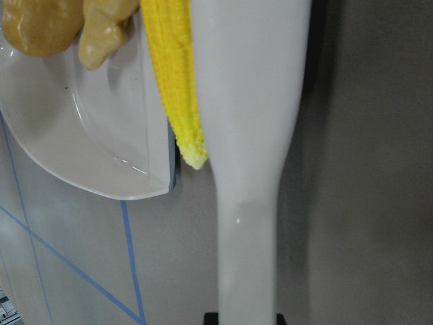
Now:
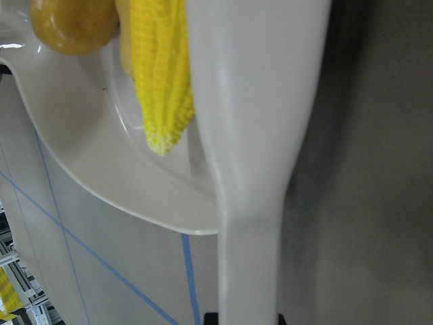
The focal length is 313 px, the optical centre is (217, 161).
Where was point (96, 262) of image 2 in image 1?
[59, 262]
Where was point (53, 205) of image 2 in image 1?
[22, 212]
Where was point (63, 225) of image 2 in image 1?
[31, 231]
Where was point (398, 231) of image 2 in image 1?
hidden
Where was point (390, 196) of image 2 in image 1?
hidden
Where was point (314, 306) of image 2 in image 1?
[216, 261]
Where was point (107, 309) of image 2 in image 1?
[70, 309]
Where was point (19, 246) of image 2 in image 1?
out of view
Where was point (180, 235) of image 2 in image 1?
[125, 220]
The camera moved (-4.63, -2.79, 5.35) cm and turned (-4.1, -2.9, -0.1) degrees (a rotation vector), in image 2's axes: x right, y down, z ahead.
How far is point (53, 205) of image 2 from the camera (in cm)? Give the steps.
Match in image 1: (22, 212)
Lens distortion: small
With the camera's turn undone = (22, 212) rotated by (4.1, 2.9, 0.1) degrees = (45, 188)
Shift in y = 188 − 205 = -17 px
Pixels from centre = 188 − 161 = 27 px
Depth = (focal length × move down − pixels from centre × move ahead) ÷ shift = (313 × (-2.79) − 27 × 5.35) ÷ (-17) = (-873.27 − 144.45) ÷ (-17) = -1017.72 ÷ (-17) = 59.9 cm
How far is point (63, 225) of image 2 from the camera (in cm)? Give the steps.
Match in image 1: (31, 231)
Lens distortion: small
With the camera's turn undone = (31, 231) rotated by (4.1, 2.9, 0.1) degrees = (54, 206)
Shift in y = 206 − 225 = -19 px
Pixels from centre = 206 − 161 = 45 px
Depth = (focal length × move down − pixels from centre × move ahead) ÷ shift = (313 × (-2.79) − 45 × 5.35) ÷ (-19) = (-873.27 − 240.75) ÷ (-19) = -1114.02 ÷ (-19) = 58.6 cm
